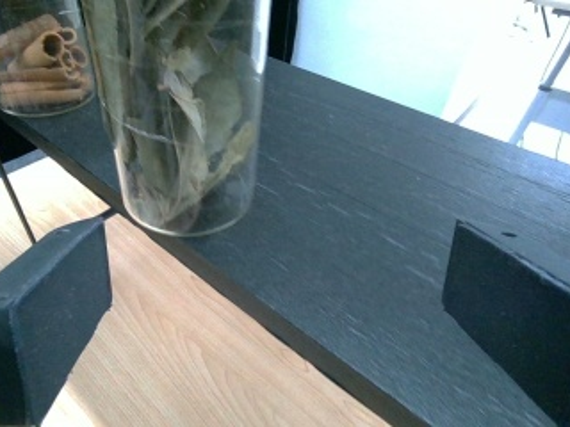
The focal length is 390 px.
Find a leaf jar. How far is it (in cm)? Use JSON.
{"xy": [177, 48], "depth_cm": 12.4}
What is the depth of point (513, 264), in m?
0.074
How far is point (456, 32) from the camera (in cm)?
137.8
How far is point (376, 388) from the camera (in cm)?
12.5
